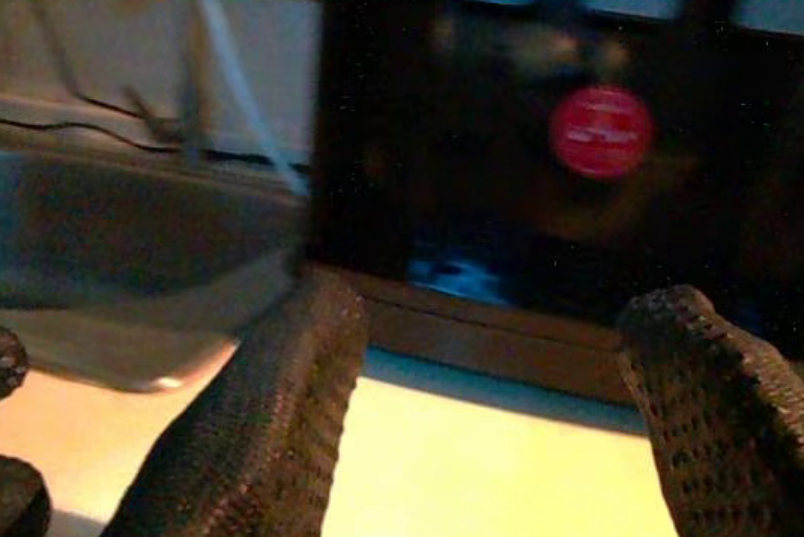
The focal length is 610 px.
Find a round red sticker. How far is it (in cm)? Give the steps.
Pixel: (601, 130)
Edges: (547, 132), (652, 132)
Apparent span = 652 - 547 = 105 px
Real span ≈ 5.2 cm
Distance = focal length * real span / apparent span = 610 * 5.2 / 105 = 30.2 cm
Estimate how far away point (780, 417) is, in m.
0.064
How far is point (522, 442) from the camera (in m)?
0.267
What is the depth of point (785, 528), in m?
0.061
